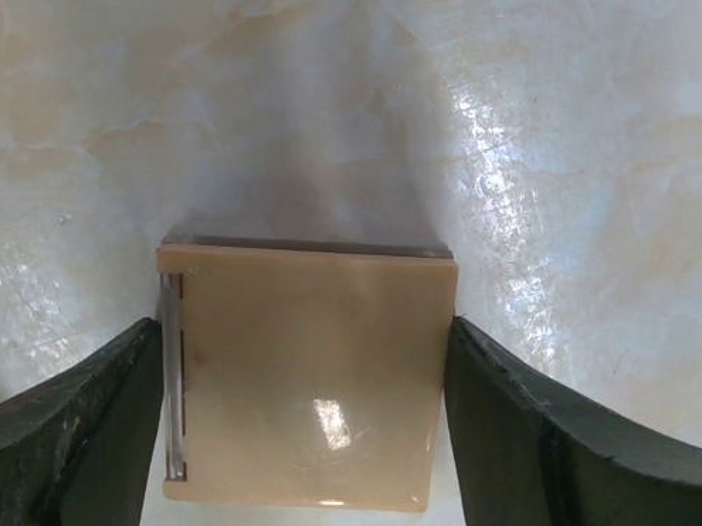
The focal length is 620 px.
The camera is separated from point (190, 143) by fourteen centimetres.
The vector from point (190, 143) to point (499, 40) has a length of seven centimetres.
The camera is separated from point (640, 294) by fifteen centimetres.
